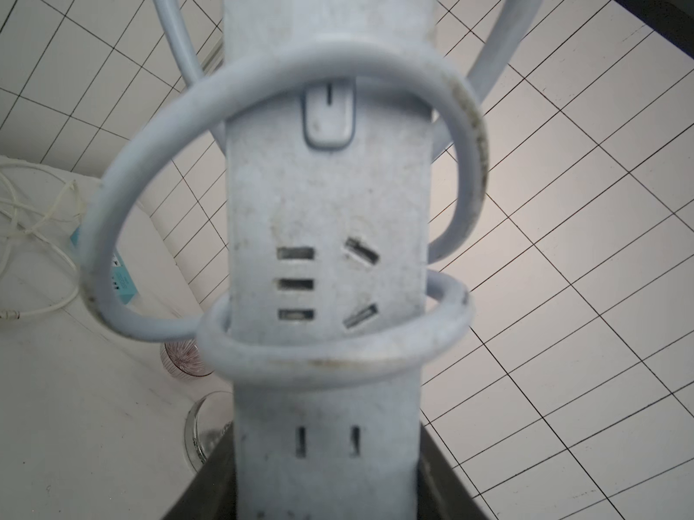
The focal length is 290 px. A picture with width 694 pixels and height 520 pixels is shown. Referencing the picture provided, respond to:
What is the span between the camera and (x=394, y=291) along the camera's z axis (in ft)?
0.232

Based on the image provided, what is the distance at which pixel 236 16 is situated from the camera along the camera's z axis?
0.195ft

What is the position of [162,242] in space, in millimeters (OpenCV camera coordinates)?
(-467, -41, 700)

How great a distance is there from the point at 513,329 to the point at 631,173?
0.277 meters

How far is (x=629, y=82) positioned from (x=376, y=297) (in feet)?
2.080

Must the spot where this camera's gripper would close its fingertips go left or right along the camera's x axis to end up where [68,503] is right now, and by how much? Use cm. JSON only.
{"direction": "left", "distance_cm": 31.1}

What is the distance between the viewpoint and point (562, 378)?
487 mm

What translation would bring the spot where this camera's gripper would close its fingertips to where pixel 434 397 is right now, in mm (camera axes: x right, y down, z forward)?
(162, 180, 444)

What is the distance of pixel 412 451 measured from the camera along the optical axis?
7.6 centimetres

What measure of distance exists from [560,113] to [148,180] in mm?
616

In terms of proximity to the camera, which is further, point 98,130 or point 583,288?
point 98,130

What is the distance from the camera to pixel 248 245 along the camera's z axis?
0.066m

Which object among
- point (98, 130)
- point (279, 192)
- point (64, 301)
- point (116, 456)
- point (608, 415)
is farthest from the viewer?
point (98, 130)

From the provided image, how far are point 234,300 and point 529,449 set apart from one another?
0.599m

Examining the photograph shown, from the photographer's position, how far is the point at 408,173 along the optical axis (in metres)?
0.067

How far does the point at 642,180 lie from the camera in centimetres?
46.8

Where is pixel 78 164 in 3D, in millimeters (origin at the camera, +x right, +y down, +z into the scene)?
(-637, -211, 639)

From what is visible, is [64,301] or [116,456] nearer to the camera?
[116,456]

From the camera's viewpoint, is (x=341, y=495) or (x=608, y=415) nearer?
(x=341, y=495)

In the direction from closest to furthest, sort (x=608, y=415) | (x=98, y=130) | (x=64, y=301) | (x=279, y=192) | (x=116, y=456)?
(x=279, y=192) → (x=116, y=456) → (x=64, y=301) → (x=608, y=415) → (x=98, y=130)

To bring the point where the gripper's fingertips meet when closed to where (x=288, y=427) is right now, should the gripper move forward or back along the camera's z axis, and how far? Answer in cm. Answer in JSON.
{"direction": "back", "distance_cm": 2.4}

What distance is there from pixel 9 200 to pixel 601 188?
93.0 centimetres

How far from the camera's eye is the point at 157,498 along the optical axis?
379mm

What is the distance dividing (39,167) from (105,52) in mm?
248

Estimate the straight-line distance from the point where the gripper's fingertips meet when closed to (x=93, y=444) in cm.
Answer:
45.3

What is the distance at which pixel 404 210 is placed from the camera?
68 millimetres

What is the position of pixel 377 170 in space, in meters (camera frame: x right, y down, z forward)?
(0.006, -0.019, 0.067)
